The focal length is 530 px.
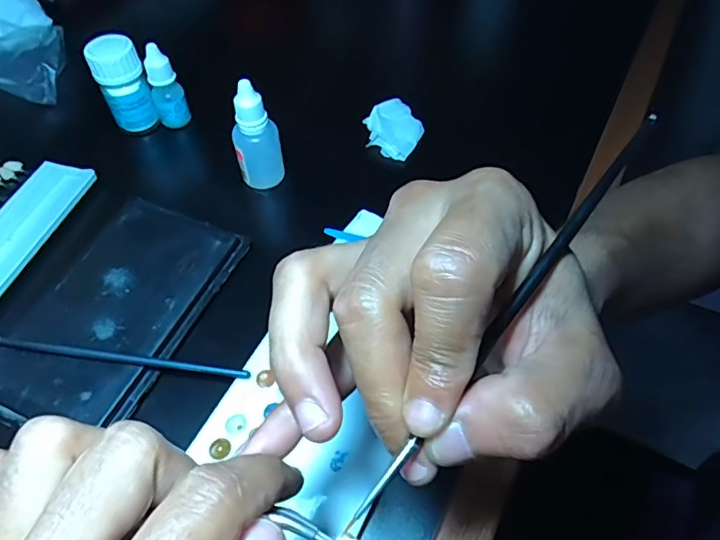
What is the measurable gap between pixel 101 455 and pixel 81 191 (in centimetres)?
27.9

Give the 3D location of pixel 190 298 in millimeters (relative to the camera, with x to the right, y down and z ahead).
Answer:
(-98, 16, 308)

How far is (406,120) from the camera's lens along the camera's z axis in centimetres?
40.0

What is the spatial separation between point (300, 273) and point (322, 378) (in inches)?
1.26

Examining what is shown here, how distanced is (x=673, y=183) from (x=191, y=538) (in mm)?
291

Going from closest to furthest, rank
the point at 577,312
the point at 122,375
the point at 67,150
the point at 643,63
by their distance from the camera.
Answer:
the point at 577,312, the point at 122,375, the point at 67,150, the point at 643,63

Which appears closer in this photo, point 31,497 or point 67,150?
point 31,497

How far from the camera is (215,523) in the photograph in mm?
130

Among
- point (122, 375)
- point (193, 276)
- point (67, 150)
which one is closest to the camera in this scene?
point (122, 375)

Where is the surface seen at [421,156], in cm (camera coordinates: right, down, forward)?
(9.8, -17.9, 82.9)

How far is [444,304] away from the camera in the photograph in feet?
0.44

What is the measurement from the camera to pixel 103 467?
0.456 ft

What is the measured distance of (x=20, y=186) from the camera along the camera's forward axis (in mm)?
381

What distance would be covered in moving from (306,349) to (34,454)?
78 mm

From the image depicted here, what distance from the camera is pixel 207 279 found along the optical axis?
316mm

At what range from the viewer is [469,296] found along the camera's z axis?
0.435 feet

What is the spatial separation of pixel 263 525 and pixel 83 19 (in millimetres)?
551

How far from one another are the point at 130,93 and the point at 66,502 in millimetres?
330

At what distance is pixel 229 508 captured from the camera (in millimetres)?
134

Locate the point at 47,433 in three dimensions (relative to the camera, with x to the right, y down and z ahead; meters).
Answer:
(-0.086, 0.045, 0.145)

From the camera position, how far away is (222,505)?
0.437 feet

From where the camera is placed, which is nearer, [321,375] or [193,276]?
[321,375]

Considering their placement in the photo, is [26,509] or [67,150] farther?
[67,150]
